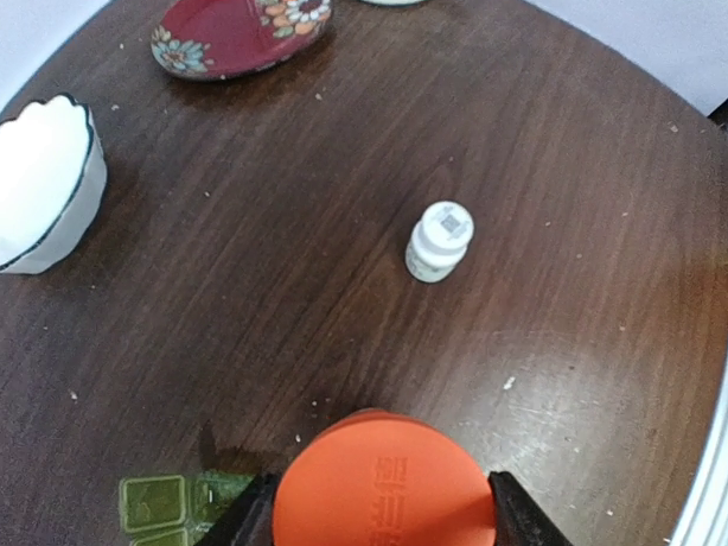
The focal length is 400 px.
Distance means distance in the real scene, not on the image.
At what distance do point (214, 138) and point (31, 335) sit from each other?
193 millimetres

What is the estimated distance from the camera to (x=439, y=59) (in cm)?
29.2

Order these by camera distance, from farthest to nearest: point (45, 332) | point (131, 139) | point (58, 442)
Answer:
point (131, 139), point (45, 332), point (58, 442)

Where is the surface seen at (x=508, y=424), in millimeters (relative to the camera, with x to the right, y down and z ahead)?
(83, 87, 210)

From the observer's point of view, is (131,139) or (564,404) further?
(131,139)

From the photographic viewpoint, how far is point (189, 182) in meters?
0.249

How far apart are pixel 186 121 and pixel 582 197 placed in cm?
29.7

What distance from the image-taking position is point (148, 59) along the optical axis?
0.940 ft

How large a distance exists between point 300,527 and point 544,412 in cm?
18.6

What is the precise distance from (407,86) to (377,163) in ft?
0.252

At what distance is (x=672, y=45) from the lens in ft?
0.959

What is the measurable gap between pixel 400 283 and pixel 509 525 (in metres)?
0.173

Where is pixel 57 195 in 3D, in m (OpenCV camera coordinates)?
(-0.193, -0.051, 0.198)

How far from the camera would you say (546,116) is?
27.9 cm

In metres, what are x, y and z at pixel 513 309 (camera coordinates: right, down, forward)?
(0.091, 0.022, 0.231)

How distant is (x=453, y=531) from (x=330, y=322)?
0.519ft

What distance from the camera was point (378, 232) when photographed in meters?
0.242

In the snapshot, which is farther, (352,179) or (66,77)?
(66,77)

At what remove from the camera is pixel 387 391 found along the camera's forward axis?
0.702ft

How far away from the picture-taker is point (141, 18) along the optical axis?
0.307 m

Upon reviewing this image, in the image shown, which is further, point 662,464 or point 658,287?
point 658,287

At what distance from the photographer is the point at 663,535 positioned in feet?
0.602

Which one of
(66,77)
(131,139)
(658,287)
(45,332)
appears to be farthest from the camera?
(66,77)
